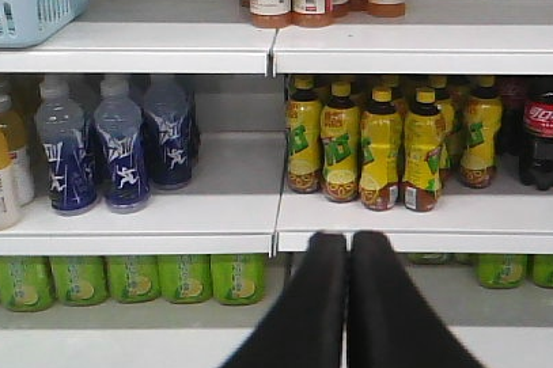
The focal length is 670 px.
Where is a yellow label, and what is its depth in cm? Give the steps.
Location: (424, 131)
Edge pixels: (406, 152), (441, 154)
Span in pixels = sqrt((441 - 406)^2 + (154 - 152)^2) = 35 px
Actual span: about 5.6 cm
Distance from the camera = focal length * actual span / span in pixels = 670 * 5.6 / 35 = 107.2 cm
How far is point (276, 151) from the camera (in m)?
1.301
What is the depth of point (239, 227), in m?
1.066
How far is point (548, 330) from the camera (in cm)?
121.1
